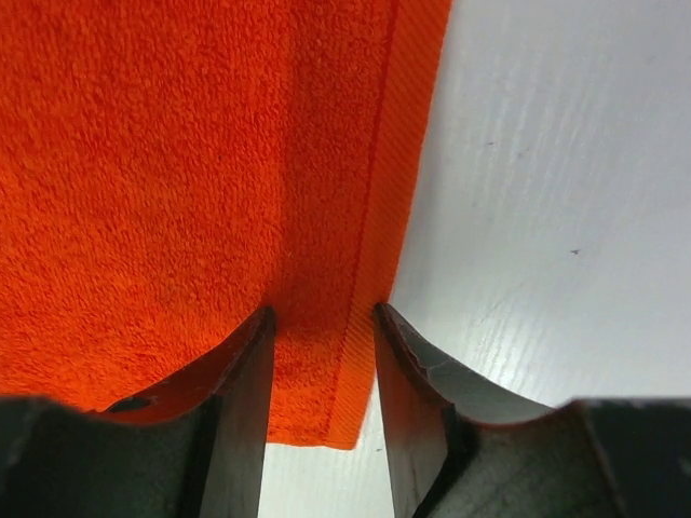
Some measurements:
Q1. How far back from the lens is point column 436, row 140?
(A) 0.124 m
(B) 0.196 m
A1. (A)

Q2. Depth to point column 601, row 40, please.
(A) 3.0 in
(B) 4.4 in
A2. (B)

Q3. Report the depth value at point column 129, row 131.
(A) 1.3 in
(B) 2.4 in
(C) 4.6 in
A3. (C)

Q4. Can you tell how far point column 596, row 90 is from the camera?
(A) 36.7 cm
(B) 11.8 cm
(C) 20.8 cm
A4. (B)

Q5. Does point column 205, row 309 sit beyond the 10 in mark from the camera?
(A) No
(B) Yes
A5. (A)

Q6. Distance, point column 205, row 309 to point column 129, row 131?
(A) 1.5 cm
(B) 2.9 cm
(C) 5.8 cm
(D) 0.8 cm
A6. (C)

